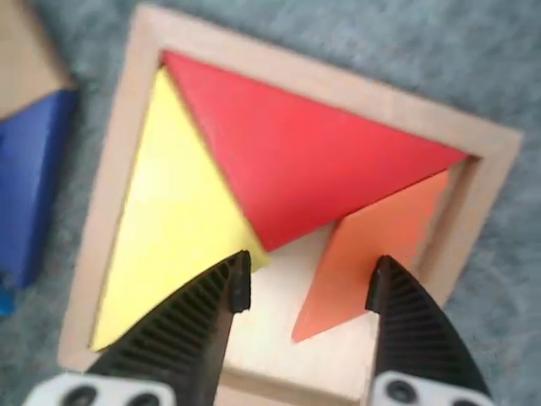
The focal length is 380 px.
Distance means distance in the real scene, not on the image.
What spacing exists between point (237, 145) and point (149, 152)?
2.9 cm

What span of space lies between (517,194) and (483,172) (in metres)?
0.020

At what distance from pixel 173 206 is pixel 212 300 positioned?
0.040m

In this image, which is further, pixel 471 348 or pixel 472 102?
pixel 471 348

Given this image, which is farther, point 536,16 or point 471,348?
point 471,348

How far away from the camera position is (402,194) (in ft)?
0.405

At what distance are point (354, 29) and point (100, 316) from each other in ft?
0.430

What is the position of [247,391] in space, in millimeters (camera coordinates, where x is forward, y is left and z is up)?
(143, 7, -71)

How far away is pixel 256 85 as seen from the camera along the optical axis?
0.116 meters

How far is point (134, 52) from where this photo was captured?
0.114 meters

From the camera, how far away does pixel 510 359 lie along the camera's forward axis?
14.5 cm

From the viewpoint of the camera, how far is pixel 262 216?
12.7cm

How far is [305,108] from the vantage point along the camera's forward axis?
0.117 meters

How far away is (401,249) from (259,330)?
0.059 meters

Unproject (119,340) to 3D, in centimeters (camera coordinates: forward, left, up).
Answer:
(8.7, 3.3, -3.2)

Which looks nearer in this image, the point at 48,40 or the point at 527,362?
the point at 48,40

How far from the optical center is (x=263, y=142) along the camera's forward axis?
12.1 centimetres

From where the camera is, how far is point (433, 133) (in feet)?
0.382

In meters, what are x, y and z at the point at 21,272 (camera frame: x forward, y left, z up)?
(0.132, 0.084, -0.026)

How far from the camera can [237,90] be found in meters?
0.117
